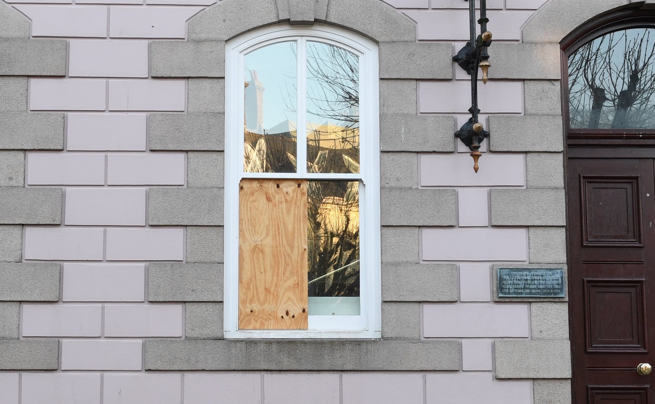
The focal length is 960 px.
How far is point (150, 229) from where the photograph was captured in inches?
294

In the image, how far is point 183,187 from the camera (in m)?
7.52

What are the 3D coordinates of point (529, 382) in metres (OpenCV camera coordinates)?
(1.56, 1.40, 7.66)

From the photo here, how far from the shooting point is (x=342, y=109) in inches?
311

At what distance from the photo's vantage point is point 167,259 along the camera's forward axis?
747 cm

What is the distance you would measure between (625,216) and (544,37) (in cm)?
163

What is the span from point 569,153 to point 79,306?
4.16 metres

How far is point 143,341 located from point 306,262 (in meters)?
1.42

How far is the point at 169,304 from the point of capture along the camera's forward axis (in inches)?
293

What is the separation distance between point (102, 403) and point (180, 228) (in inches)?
57.5

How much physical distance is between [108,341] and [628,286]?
4.21 meters

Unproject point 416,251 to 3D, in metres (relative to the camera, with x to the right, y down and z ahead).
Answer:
(0.69, 0.38, 7.64)

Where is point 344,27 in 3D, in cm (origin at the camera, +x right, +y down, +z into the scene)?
(14, -142, 777)

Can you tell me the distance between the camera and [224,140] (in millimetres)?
7604

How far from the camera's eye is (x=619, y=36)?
832 cm

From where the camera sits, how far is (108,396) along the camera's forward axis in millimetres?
7373

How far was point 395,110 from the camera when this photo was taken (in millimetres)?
7714

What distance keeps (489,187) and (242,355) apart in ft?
7.73
